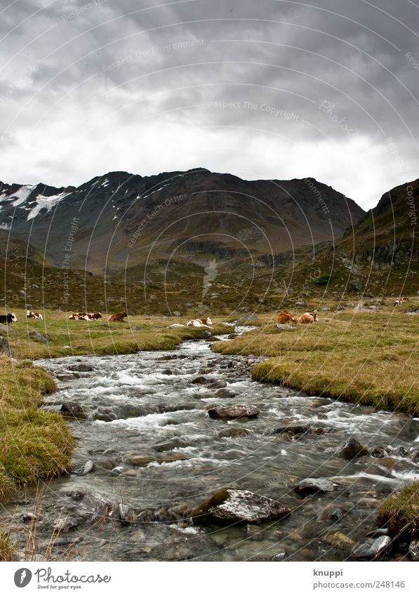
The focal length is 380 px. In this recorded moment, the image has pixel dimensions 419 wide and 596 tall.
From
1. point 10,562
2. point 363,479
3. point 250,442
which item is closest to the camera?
point 10,562

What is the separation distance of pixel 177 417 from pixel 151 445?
10.7 feet

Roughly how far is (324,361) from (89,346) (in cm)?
2416

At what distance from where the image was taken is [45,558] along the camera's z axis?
5516mm

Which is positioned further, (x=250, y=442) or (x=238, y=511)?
(x=250, y=442)

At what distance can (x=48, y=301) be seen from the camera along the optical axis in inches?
3142

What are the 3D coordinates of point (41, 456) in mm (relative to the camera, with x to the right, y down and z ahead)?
(-4496, 4252, 10125)

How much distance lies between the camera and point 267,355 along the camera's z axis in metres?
30.7

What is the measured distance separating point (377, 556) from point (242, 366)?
69.3 feet

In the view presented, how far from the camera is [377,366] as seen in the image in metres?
21.4

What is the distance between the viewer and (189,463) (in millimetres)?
10883

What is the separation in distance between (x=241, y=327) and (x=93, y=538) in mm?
52663

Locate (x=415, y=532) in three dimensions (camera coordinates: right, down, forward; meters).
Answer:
(3.52, 4.02, 6.47)

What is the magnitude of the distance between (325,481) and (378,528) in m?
2.39

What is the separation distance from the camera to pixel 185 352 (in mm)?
37469

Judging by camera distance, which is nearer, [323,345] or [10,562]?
[10,562]

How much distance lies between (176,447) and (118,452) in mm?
1837

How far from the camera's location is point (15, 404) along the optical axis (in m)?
14.3

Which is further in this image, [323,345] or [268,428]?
[323,345]

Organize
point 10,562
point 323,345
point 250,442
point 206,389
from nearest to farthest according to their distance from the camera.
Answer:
point 10,562 < point 250,442 < point 206,389 < point 323,345

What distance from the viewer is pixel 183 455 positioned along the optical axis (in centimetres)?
1152

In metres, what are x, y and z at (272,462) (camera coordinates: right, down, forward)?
(1.84, 4.77, 10.98)

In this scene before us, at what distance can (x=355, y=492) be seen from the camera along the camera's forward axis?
8992mm
